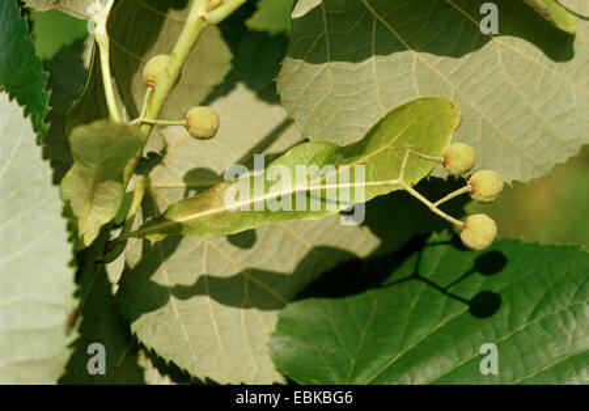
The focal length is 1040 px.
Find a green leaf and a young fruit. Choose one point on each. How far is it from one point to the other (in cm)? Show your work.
Green leaf: at (237, 268), depth ≈ 24.8 cm
Young fruit: at (478, 232), depth ≈ 20.1 cm
Difference in the image plane ≈ 5.0 cm
Depth difference = 24.8 - 20.1 = 4.7 cm
Straight-line distance = sqrt(difference in the image plane^2 + depth difference^2) = sqrt(5.0^2 + 4.7^2) = 6.9 cm
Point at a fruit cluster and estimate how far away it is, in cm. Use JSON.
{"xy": [478, 193], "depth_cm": 20.2}
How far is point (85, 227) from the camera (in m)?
0.20
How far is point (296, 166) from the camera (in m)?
0.20
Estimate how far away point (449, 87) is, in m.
0.23
